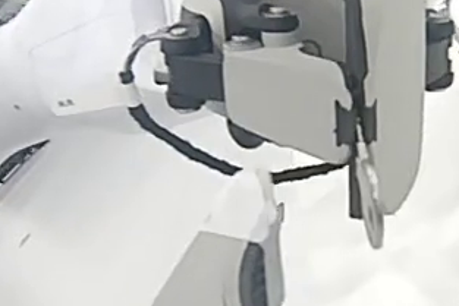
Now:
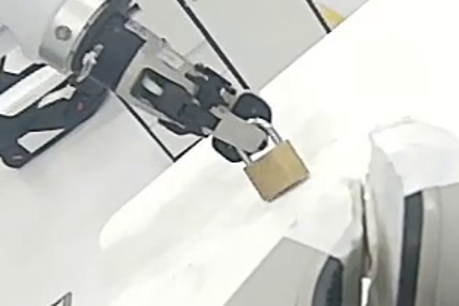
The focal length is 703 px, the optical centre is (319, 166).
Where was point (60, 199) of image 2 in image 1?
hidden
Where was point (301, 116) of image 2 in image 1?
out of view
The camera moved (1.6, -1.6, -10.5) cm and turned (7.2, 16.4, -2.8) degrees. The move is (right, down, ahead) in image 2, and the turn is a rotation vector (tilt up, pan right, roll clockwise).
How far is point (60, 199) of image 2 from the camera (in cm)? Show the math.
In image 1: hidden, so can't triangulate
Depth by eye ≈ 326.9 cm
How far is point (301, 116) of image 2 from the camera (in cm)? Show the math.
In image 1: out of view, so can't triangulate
Depth by eye ≈ 67.0 cm
